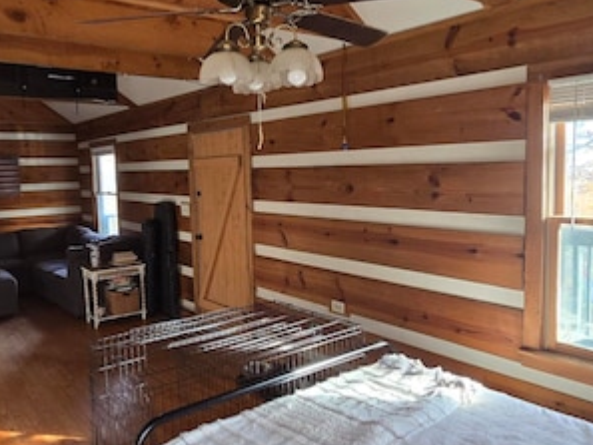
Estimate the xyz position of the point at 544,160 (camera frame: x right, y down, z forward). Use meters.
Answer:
(1.21, -0.31, 2.68)

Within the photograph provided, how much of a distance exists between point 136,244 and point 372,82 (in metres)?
3.44

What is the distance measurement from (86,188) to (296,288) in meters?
4.91

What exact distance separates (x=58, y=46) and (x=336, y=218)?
241 centimetres

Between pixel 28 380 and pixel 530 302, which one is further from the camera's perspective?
pixel 28 380

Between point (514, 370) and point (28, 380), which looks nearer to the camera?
point (514, 370)

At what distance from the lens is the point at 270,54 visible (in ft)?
7.30

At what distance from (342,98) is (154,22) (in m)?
1.35

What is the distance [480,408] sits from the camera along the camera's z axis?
2.40 m

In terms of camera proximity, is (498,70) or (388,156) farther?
(388,156)

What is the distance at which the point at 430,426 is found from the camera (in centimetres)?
223

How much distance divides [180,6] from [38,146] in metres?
5.91

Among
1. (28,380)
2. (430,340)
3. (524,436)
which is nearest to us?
(524,436)

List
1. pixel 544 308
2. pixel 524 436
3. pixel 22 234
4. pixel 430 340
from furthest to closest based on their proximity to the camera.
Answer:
pixel 22 234, pixel 430 340, pixel 544 308, pixel 524 436

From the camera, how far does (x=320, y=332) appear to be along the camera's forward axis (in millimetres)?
3581

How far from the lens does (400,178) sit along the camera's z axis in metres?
3.38

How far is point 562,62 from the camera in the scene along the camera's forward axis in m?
2.57

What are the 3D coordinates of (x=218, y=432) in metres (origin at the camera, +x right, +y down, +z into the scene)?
(-0.32, 0.85, 2.15)

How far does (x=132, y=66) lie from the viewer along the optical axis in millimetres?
4096

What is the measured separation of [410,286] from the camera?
3391mm

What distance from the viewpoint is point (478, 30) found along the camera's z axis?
2902 mm

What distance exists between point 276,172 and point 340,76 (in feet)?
3.32

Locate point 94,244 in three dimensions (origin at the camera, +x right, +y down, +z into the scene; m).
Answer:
(-2.11, 0.23, 5.41)
